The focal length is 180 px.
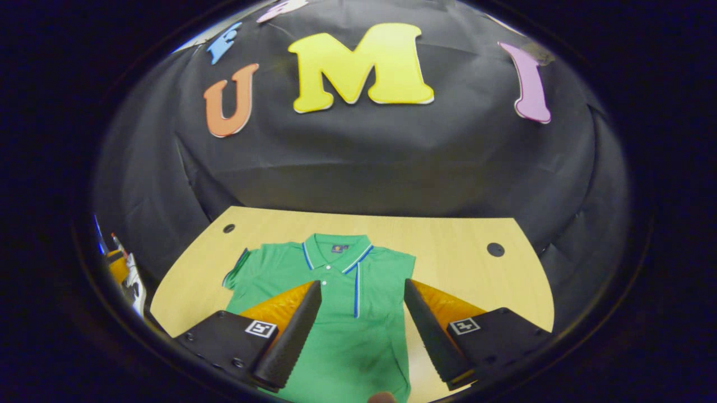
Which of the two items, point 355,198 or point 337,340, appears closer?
point 337,340

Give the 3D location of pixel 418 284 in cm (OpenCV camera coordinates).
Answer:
(4.8, 7.2, 12.8)

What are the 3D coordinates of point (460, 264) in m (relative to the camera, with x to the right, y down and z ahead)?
(0.233, 0.151, 0.345)

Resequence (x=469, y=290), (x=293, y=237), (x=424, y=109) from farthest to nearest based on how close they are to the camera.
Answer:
(x=293, y=237) → (x=424, y=109) → (x=469, y=290)

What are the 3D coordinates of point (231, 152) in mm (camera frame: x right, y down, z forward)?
(-457, -220, 496)

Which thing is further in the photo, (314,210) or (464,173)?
(314,210)

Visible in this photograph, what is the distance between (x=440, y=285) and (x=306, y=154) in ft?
1.63

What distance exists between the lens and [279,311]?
0.09 m

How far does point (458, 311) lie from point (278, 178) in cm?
58.7

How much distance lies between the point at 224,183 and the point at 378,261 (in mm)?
692

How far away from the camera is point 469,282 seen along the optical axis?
0.975ft

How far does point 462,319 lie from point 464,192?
452 mm

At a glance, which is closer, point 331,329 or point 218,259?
point 331,329

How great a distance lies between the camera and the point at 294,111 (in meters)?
0.40

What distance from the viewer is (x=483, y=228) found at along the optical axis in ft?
1.43

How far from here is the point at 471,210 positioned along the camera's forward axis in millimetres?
470

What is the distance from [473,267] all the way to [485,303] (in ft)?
0.36

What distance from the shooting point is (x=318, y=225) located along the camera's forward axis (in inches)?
20.85

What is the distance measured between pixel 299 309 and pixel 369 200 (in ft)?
1.47

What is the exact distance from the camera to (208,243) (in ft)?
1.53

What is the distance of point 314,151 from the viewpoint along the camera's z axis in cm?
45.7

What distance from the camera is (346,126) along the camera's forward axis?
1.309ft

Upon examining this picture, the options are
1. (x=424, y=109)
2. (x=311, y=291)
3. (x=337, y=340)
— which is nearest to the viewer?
(x=311, y=291)
